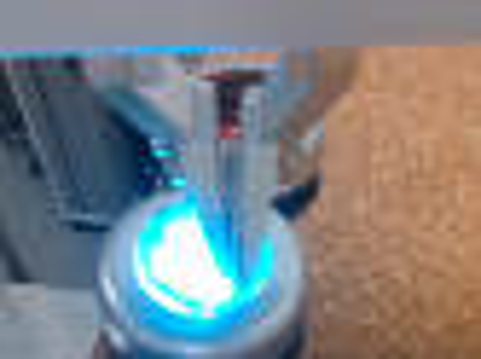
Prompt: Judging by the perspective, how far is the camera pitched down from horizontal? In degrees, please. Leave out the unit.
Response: 45

